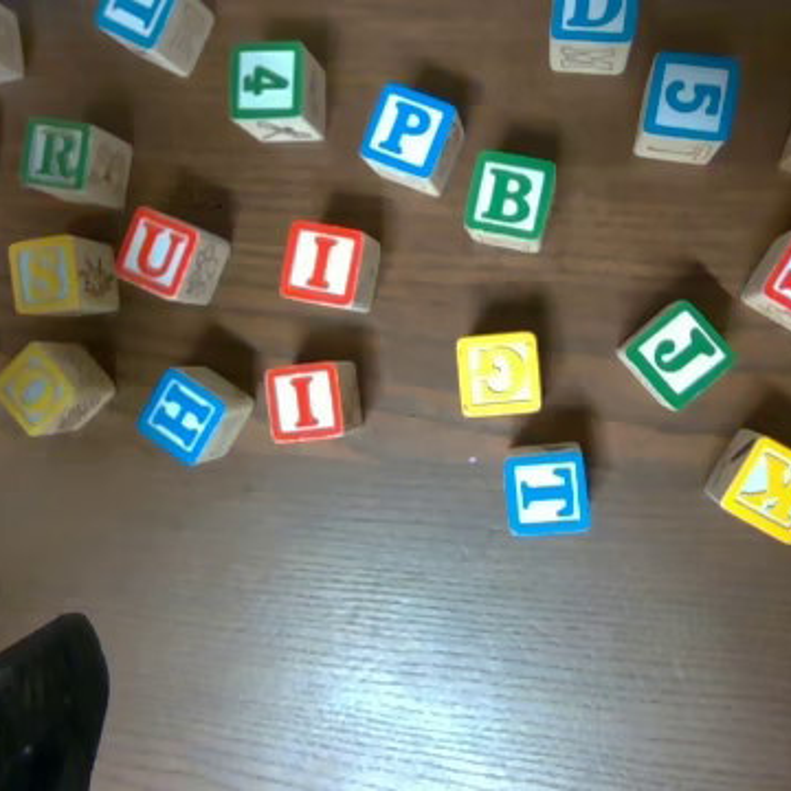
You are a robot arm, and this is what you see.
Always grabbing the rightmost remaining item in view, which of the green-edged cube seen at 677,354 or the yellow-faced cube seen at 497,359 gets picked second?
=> the yellow-faced cube
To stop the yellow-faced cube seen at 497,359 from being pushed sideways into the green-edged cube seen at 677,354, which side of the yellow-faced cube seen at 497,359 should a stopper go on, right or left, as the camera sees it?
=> right
